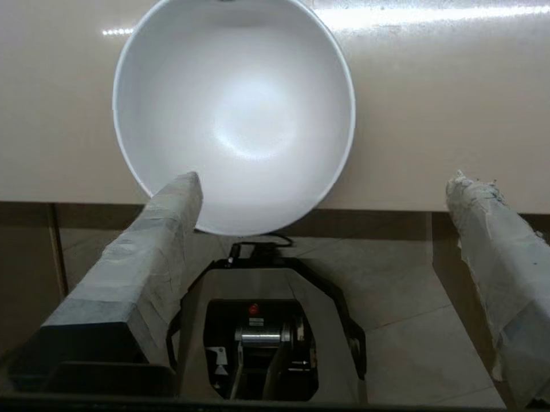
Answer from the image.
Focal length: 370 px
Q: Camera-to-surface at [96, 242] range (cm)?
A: 139.8cm.
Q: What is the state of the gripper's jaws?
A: The jaws are open and spread wide apart.
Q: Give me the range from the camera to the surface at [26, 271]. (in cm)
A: 129.9cm.
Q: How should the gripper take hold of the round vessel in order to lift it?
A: Grip it by the rim.
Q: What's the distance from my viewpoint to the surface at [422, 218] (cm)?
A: 112.5cm.
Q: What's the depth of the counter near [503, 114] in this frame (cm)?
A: 24.2cm.
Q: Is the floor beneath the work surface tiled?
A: Yes, it is tiled.
